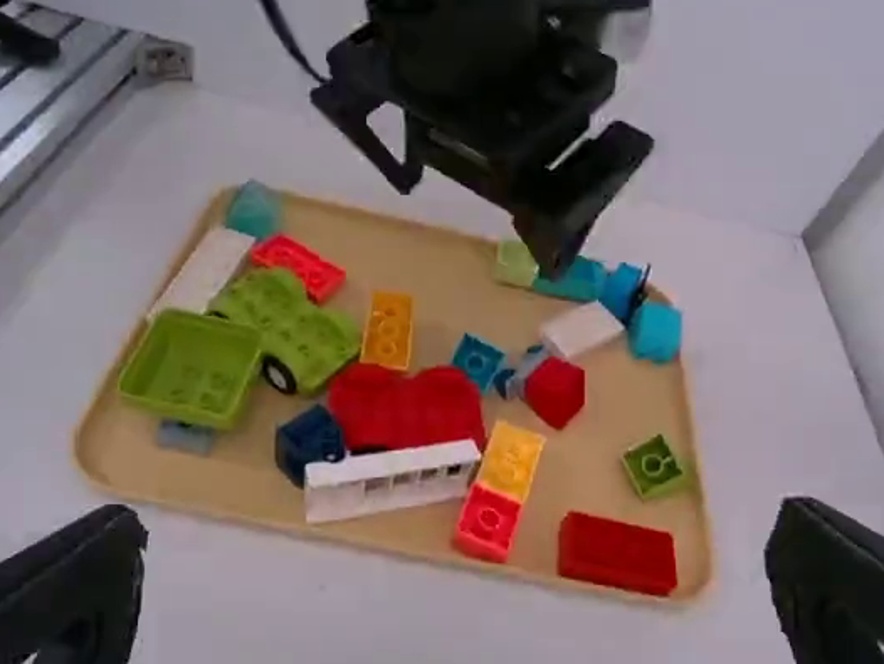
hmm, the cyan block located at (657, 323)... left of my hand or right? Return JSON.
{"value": "right"}
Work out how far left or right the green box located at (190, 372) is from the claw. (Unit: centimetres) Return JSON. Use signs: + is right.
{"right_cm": -16.1}
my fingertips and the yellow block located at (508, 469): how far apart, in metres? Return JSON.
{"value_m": 0.307}
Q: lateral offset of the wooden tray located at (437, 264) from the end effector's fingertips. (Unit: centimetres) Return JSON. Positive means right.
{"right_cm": -1.7}
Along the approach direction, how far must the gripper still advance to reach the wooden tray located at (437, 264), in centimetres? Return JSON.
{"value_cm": 41.7}
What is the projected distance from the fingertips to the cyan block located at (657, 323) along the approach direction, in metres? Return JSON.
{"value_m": 0.372}
